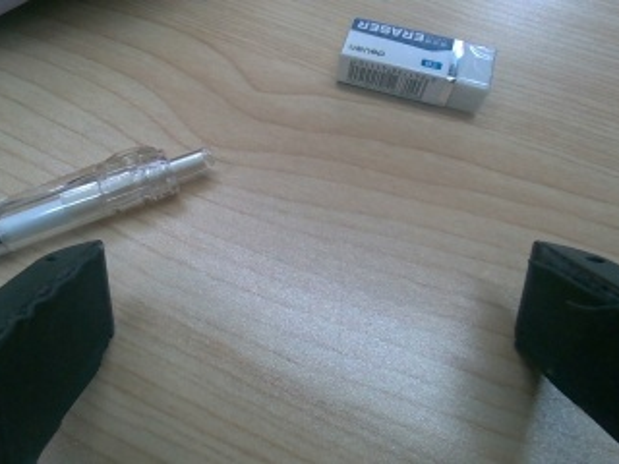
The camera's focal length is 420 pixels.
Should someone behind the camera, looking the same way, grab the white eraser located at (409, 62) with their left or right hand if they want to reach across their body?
Left

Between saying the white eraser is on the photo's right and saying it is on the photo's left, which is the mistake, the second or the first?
The second

